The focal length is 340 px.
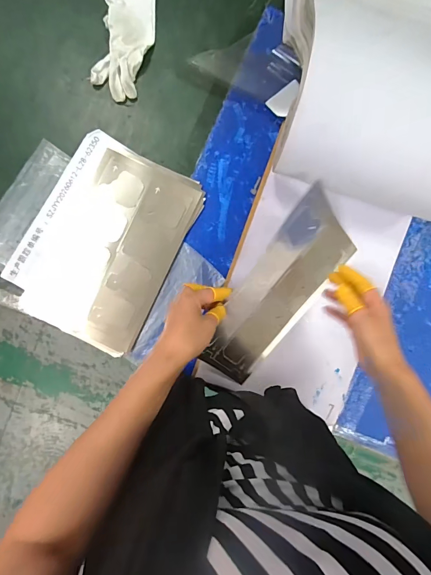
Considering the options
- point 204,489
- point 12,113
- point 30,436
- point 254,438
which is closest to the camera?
point 204,489

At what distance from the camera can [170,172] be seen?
580 millimetres

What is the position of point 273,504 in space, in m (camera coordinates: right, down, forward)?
(0.048, 0.179, 0.277)

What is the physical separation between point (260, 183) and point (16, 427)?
137.8 cm

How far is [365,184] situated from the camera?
19.54 inches

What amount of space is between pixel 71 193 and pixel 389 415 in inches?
22.70

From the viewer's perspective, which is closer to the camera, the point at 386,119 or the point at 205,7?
the point at 386,119

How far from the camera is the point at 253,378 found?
0.564 m

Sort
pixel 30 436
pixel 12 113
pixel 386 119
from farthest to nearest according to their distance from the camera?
pixel 30 436 > pixel 12 113 > pixel 386 119

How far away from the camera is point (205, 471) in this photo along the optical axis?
24.3 centimetres

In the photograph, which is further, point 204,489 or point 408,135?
point 408,135

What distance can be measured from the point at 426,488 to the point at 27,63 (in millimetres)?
819

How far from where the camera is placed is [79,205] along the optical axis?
57.5cm

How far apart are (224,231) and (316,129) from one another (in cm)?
20.8

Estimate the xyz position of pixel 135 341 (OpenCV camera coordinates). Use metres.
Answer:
(-0.138, 0.094, 0.577)

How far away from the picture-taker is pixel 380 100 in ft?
1.468

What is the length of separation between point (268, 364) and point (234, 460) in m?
0.254

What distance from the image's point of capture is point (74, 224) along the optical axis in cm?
57.6

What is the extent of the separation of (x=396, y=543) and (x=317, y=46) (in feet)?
1.548

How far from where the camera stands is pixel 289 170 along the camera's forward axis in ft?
1.570

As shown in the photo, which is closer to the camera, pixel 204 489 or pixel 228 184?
pixel 204 489

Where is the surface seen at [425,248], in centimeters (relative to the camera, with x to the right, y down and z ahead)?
(37.1, -6.8, 61.1)

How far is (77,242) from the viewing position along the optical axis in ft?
1.891
